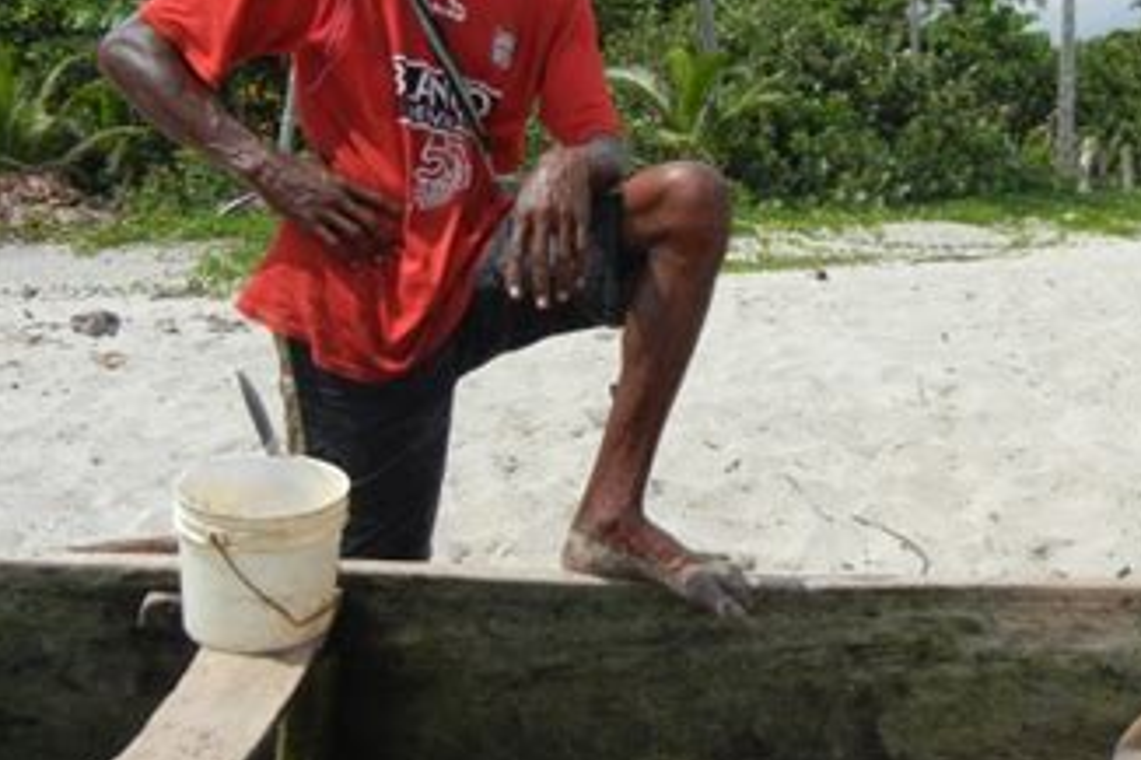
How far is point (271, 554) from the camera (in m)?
2.209
